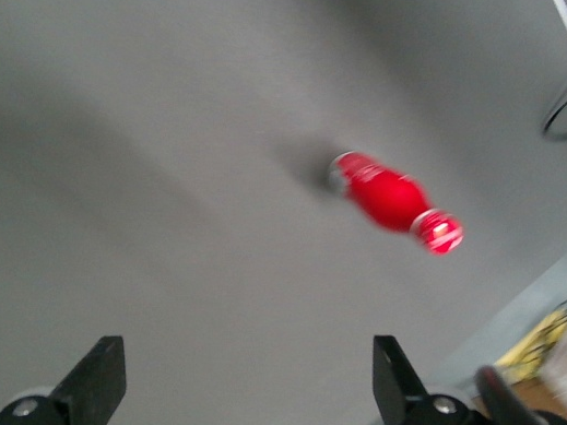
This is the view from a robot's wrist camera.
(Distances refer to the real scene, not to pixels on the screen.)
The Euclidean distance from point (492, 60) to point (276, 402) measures 49.9 centimeters.
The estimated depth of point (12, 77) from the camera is 36.2 centimeters.
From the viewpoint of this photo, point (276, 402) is 56.4 centimeters away.
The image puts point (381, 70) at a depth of 44.9 centimeters.
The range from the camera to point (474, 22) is 45.7 centimeters.
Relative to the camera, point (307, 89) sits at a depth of 43.6 centimeters.
